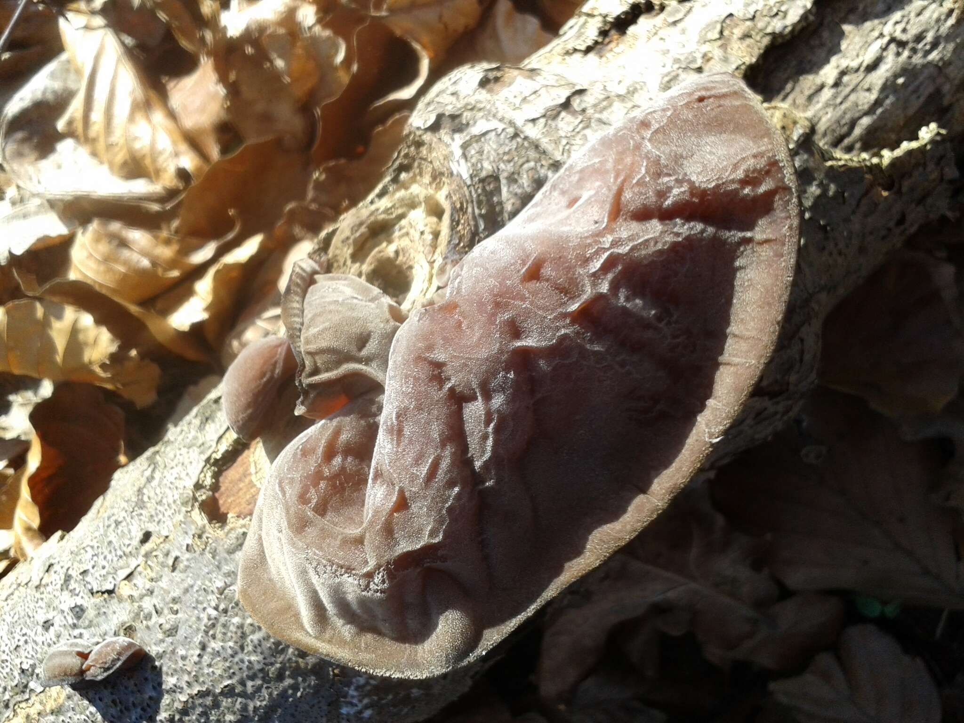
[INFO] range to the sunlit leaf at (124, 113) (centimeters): 20.6
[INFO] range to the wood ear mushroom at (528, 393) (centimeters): 11.9
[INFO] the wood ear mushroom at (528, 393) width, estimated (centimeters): 4.9
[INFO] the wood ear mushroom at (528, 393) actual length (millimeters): 83
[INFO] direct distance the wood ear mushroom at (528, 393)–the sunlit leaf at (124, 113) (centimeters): 12.9
